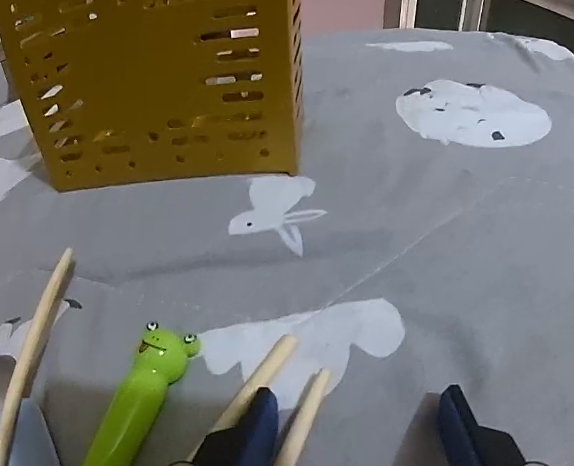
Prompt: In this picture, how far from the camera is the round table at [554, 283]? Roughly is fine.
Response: 14cm

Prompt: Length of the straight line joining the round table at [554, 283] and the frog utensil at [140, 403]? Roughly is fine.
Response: 16cm

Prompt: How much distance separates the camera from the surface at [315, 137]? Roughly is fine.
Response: 23cm

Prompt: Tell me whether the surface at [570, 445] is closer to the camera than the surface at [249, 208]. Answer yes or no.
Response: yes

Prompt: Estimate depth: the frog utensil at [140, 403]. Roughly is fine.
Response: 12cm

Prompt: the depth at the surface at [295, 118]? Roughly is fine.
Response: 19cm

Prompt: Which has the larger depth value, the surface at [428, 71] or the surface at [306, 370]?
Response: the surface at [428, 71]

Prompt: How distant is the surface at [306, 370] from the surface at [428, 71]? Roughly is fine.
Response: 26cm

